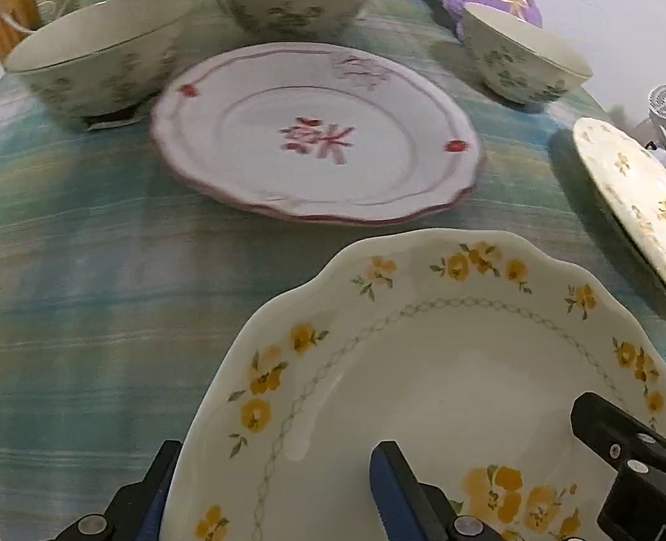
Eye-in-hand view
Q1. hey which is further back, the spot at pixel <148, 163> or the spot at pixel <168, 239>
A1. the spot at pixel <148, 163>

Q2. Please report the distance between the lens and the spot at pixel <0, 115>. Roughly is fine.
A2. approximately 23cm

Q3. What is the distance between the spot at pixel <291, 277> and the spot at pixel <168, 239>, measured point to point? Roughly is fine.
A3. approximately 6cm

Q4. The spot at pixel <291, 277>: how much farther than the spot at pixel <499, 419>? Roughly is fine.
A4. approximately 4cm

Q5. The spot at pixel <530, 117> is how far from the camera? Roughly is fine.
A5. approximately 31cm

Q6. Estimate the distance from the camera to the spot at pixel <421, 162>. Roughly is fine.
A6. approximately 21cm

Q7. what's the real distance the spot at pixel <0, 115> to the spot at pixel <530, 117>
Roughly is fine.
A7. approximately 47cm

